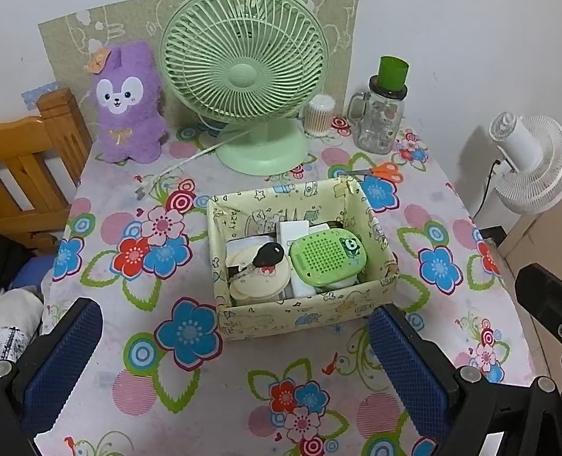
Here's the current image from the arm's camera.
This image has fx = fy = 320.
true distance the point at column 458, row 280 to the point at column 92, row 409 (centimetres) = 53.5
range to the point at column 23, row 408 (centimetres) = 5.0
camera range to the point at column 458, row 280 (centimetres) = 43.9
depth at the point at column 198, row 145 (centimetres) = 58.9
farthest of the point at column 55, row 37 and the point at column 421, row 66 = point at column 421, row 66
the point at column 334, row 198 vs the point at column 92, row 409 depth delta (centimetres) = 13.3
